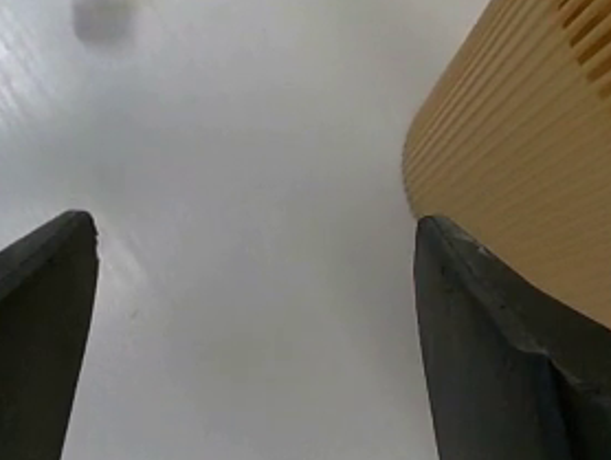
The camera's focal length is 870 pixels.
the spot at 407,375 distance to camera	42.0 cm
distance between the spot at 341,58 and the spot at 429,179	9.2 cm
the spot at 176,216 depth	41.5 cm
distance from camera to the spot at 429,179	39.8 cm
